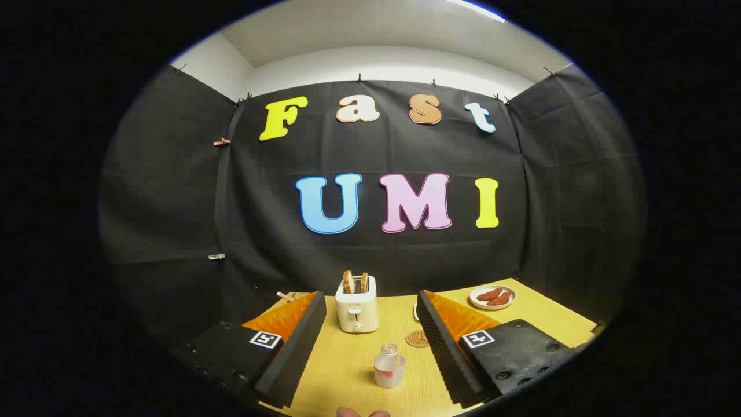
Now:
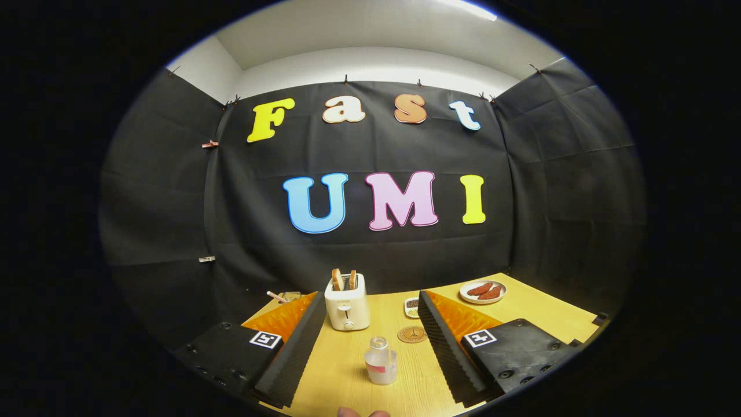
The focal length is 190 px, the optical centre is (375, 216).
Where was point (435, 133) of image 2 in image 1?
[450, 135]
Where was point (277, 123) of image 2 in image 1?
[289, 121]
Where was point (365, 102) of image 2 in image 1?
[379, 101]
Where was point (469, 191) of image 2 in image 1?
[483, 195]
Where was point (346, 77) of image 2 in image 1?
[359, 76]
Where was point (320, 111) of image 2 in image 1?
[334, 110]
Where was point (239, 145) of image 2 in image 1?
[251, 143]
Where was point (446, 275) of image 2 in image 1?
[456, 279]
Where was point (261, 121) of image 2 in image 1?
[274, 120]
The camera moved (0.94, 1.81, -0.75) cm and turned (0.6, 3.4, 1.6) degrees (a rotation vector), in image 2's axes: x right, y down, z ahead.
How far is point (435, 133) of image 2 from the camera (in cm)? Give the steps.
In image 1: (450, 135)
Lens distortion: too large to triangulate
Depth ≈ 94.1 cm
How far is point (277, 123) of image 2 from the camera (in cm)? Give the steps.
In image 1: (289, 121)
Lens distortion: too large to triangulate
Depth ≈ 81.6 cm
